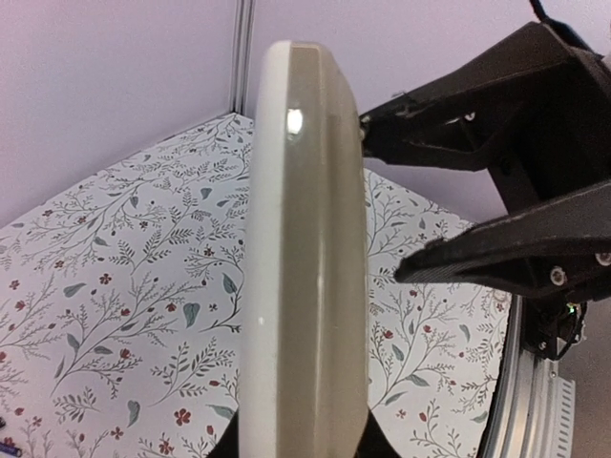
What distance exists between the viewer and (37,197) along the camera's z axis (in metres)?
0.429

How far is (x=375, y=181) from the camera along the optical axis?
61.4 centimetres

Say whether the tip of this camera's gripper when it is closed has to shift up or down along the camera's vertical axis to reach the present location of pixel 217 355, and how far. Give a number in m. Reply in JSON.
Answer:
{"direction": "down", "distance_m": 0.085}

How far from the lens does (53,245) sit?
373 millimetres

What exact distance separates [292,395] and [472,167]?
11.0 cm

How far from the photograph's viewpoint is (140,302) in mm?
342

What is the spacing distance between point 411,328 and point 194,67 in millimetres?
646

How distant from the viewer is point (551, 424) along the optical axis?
27.5 cm

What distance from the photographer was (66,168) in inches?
18.19

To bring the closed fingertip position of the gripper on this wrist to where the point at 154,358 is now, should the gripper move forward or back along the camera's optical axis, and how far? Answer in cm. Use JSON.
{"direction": "forward", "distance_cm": 20.2}

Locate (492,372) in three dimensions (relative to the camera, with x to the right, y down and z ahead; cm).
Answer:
(23.9, 18.6, 33.5)

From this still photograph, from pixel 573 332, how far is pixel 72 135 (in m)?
0.896

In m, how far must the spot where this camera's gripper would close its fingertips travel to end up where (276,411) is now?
0.058

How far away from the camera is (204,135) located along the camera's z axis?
2.136 feet

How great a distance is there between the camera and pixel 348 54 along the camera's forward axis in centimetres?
60.0

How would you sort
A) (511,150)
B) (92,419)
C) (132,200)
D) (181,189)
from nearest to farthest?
(511,150), (92,419), (132,200), (181,189)

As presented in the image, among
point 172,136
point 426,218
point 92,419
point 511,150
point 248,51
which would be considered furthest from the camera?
point 248,51

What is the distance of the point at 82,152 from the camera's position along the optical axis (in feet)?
1.576

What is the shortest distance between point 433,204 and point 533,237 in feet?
1.871

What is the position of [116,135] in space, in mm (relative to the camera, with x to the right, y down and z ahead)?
(-352, -171, 534)

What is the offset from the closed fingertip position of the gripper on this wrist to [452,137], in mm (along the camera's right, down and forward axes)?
(54, -83, 12)

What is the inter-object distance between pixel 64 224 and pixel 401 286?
0.504 meters

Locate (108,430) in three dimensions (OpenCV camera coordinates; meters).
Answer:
(-0.183, 0.195, 0.228)

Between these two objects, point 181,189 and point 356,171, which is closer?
point 356,171

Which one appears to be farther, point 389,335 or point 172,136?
point 172,136

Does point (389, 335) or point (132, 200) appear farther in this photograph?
point (132, 200)

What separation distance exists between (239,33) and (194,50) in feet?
0.449
